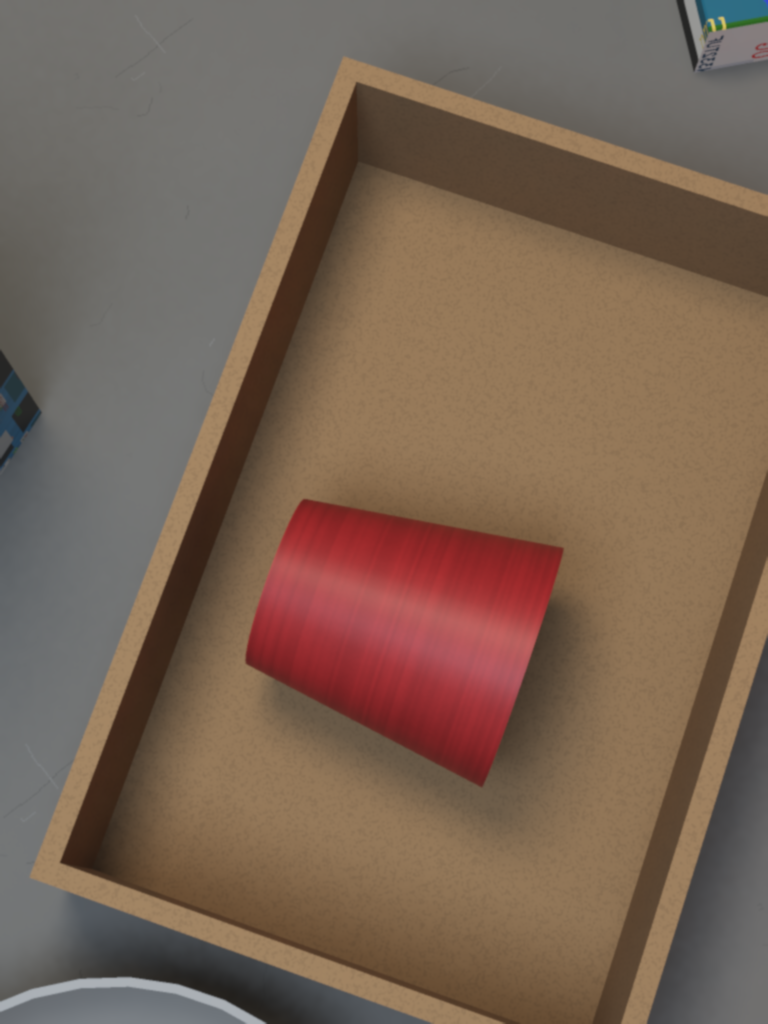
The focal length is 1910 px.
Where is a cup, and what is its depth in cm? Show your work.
Pixel: (405, 626)
Edge pixels: (266, 582), (525, 668)
Size in the image = √((525 - 266)² + (668 - 582)²) = 273 px
True size ≈ 9.0 cm
Depth = focal length · true size / size in the image = 1910 · 9.0 / 273 = 63.0 cm
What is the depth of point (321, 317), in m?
0.726
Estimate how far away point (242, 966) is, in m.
0.679
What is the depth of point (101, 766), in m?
0.629
